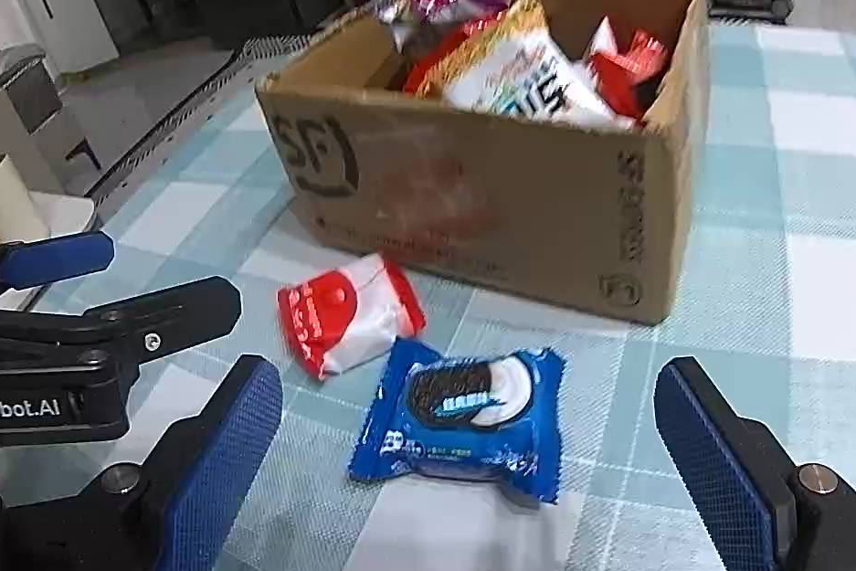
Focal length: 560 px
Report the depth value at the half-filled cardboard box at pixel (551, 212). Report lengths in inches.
8.2 in
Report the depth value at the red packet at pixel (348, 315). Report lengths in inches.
9.6 in
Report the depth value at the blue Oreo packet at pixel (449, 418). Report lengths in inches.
7.4 in
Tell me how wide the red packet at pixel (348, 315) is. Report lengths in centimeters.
6.3 cm
